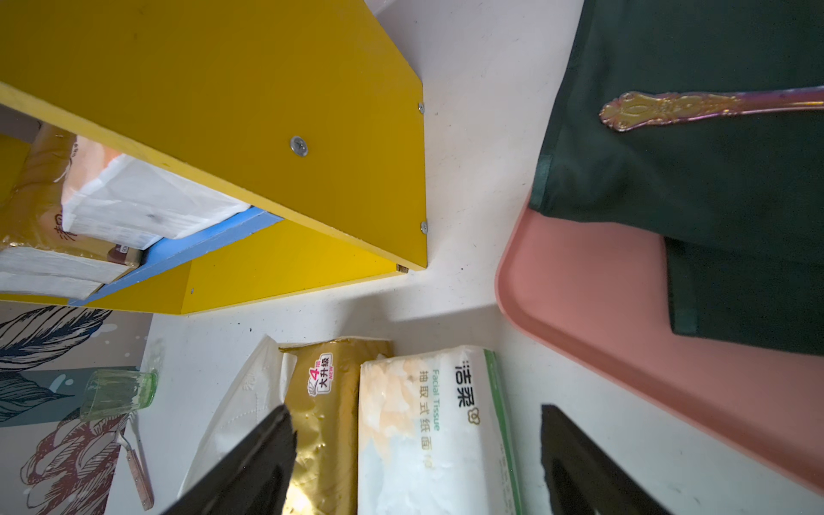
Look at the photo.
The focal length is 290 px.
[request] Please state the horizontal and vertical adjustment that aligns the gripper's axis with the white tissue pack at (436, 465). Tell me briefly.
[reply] Roughly 1.2 centimetres right and 7.5 centimetres down.
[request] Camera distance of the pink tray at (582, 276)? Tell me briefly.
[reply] Roughly 18.6 centimetres.
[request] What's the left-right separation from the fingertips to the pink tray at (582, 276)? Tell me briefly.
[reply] Estimate: 10.8 centimetres right.
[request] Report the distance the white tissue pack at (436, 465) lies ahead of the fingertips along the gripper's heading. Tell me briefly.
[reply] Approximately 2.9 centimetres.
